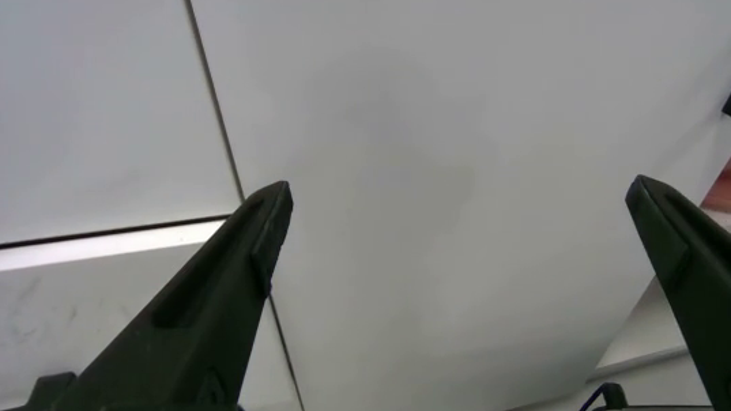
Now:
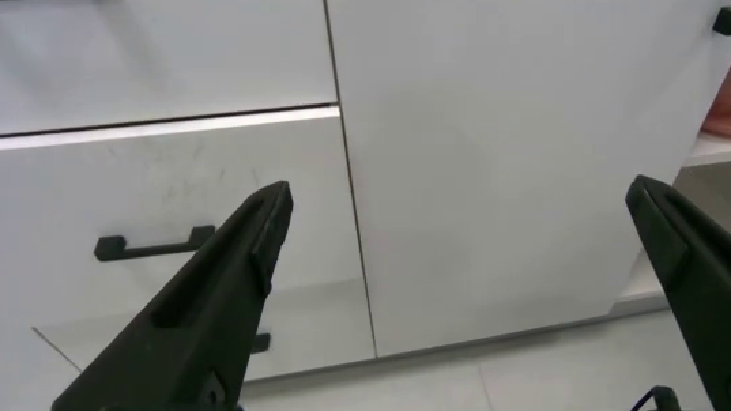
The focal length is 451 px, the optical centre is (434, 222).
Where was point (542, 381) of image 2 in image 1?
out of view
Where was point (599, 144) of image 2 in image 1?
[584, 241]
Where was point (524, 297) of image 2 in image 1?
[491, 392]
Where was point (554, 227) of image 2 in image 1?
[527, 325]
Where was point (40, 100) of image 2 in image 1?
out of view
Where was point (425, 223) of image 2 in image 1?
[370, 335]
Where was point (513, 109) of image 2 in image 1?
[481, 210]
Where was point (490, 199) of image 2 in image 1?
[451, 304]
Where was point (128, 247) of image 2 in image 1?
out of view
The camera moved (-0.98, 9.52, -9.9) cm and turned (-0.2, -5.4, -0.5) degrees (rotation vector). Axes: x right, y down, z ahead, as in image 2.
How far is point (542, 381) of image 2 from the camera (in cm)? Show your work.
Match in image 1: out of view, so can't triangulate
Estimated depth ≈ 75.6 cm
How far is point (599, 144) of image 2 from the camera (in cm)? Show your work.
Match in image 1: (584, 241)
Lens distortion: small
With the camera's turn undone = (584, 241) rotated by (0.2, 5.4, 0.5) degrees = (633, 242)
Parallax in y = 242 − 144 = 98 px
Pixels from centre = 242 − 222 = 20 px
Depth = (focal length × move down − pixels from centre × move ahead) ÷ parallax = (451 × 9.52 − 20 × (-9.9)) ÷ 98 = (4293.52 − (-198)) ÷ 98 = 4491.52 ÷ 98 = 45.8 cm
